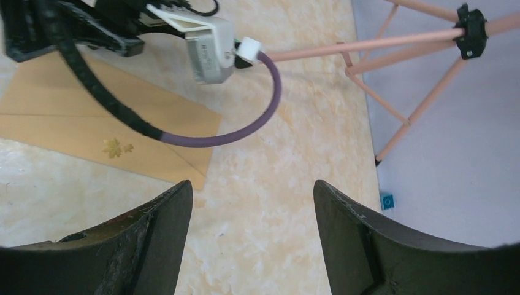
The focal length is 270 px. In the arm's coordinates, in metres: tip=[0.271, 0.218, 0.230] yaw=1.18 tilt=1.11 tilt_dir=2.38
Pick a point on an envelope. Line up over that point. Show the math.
Envelope: at (54, 119)
Where the gripper would land: (149, 183)
Error right in the picture ≈ -0.097 m
Error up in the picture ≈ 0.066 m
Picture right, in the arm's axes = (cos(yaw), sin(yaw)) = (cos(1.18), sin(1.18)) = (0.381, 0.925)
Picture up, in the arm's axes = (-sin(yaw), cos(yaw)) = (-0.925, 0.381)
Move = error right × picture right + error up × picture up = -0.097 × (0.381, 0.925) + 0.066 × (-0.925, 0.381) = (-0.098, -0.065) m
Goal = tip + move = (0.271, 0.218) + (-0.098, -0.065) = (0.173, 0.153) m
Distance to move = √((-0.098)² + (-0.065)²) = 0.118 m
Lined up before the move (within 0.02 m)? 0.118 ≥ 0.02, so no
